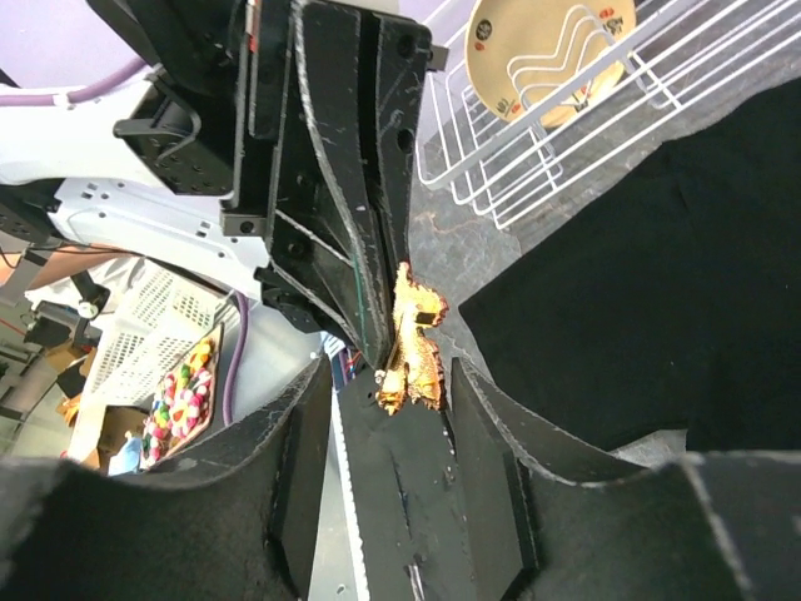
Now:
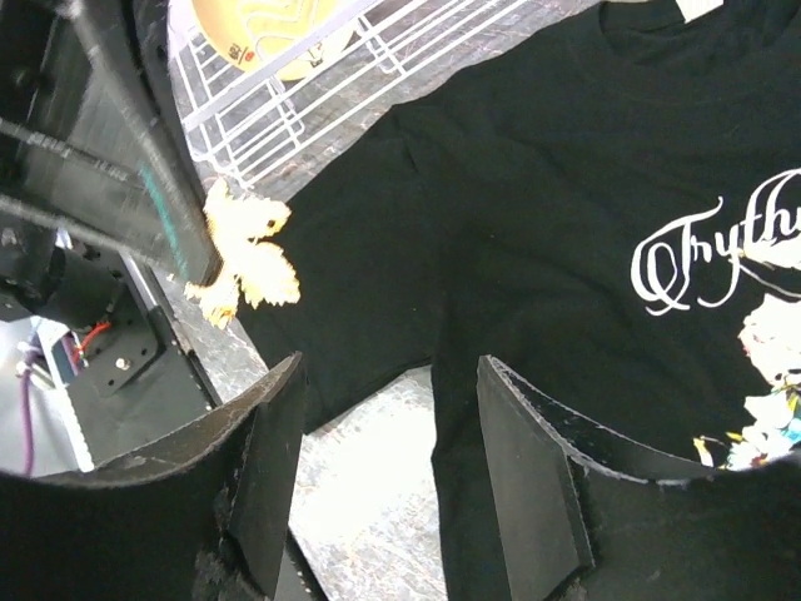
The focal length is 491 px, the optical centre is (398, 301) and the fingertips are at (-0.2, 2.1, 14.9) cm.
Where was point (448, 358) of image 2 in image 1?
[711, 424]
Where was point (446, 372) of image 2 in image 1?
[706, 440]
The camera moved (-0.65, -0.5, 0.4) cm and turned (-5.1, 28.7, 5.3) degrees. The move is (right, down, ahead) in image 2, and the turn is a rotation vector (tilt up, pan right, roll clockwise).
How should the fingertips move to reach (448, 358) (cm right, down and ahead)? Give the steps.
Same point in image 1: (711, 424)
Lens distortion: small, but there's too little parallax to triangulate reliably
Depth ≈ 32.6 cm
Right of the camera = (x - centre x) × depth / focal length = (448 - 398) × 32.6 / 491 = 3.3 cm
Down from the camera = (y - centre y) × depth / focal length = (358 - 301) × 32.6 / 491 = 3.8 cm
Offset = (right, down, depth) - fingertips = (3.3, 3.8, 32.6) - (-0.2, 2.1, 14.9) = (3.5, 1.7, 17.7) cm
Between the fingers? no
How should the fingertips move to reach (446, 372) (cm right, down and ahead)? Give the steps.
Same point in image 1: (706, 440)
Lens distortion: small, but there's too little parallax to triangulate reliably
Depth ≈ 31.9 cm
Right of the camera = (x - centre x) × depth / focal length = (446 - 398) × 31.9 / 491 = 3.1 cm
Down from the camera = (y - centre y) × depth / focal length = (372 - 301) × 31.9 / 491 = 4.6 cm
Offset = (right, down, depth) - fingertips = (3.1, 4.6, 31.9) - (-0.2, 2.1, 14.9) = (3.3, 2.5, 17.0) cm
Between the fingers? no
